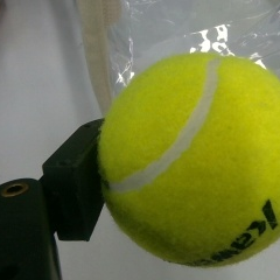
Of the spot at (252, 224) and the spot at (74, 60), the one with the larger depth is the spot at (74, 60).
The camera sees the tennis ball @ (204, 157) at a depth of 6.2 centimeters.
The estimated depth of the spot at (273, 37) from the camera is 24.7 centimeters.
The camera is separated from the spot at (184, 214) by 6.4 centimeters.
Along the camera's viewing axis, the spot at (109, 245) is 24.5 centimeters out.
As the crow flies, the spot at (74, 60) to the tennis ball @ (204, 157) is 27.1 centimeters.
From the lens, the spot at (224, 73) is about 6.8 centimeters away.
